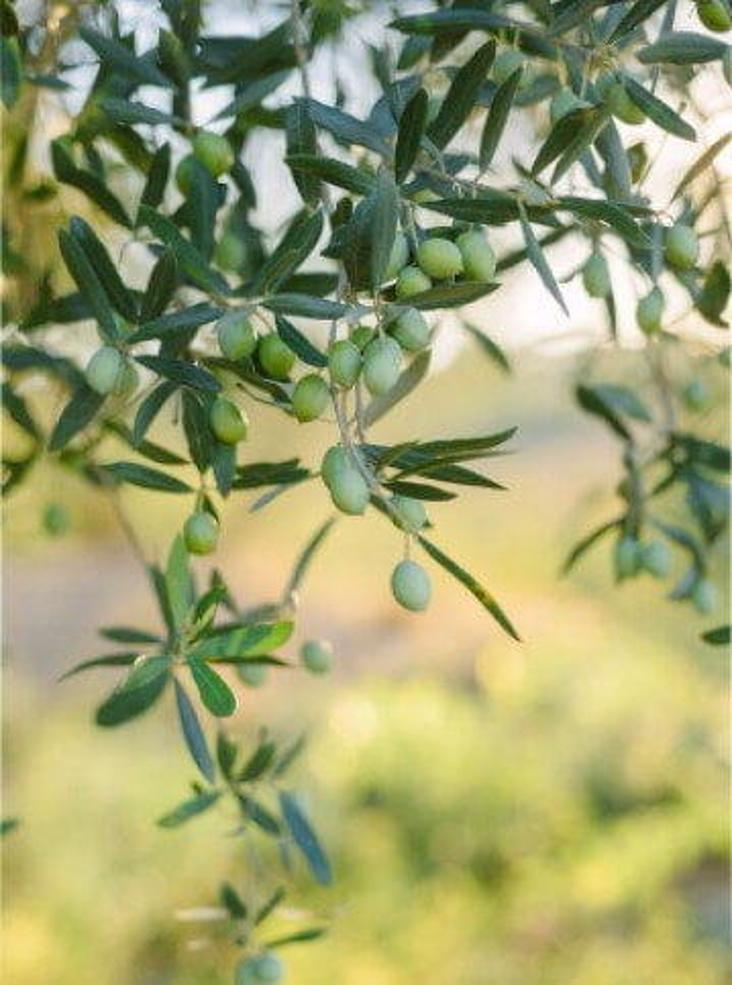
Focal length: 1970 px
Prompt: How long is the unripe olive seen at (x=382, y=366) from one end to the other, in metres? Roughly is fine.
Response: Maybe 0.02 m.

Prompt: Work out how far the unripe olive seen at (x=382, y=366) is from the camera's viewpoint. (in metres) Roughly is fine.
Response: 0.73 m.

